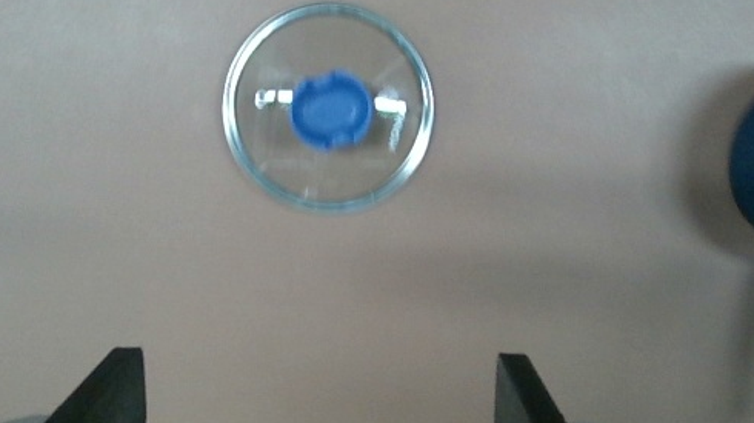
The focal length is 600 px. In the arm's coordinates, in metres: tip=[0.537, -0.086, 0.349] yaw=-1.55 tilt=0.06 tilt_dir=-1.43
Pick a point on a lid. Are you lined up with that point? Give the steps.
Lid: at (326, 105)
Where the gripper would land: (324, 202)
Error right in the picture ~ 0.005 m
Error up in the picture ~ 0.081 m
Picture right, in the arm's axes = (cos(yaw), sin(yaw)) = (cos(-1.55), sin(-1.55)) = (0.021, -1.000)
Picture up, in the arm's axes = (-sin(yaw), cos(yaw)) = (1.000, 0.021)
Move = error right * picture right + error up * picture up = 0.005 * (0.021, -1.000) + 0.081 * (1.000, 0.021) = (0.081, -0.003) m
Goal = tip + move = (0.537, -0.086) + (0.081, -0.003) = (0.618, -0.089) m
Length of the move = sqrt(0.081**2 + (-0.003)**2) = 0.081 m
Lined up (within 0.02 m)? 0.081 >= 0.02, so no
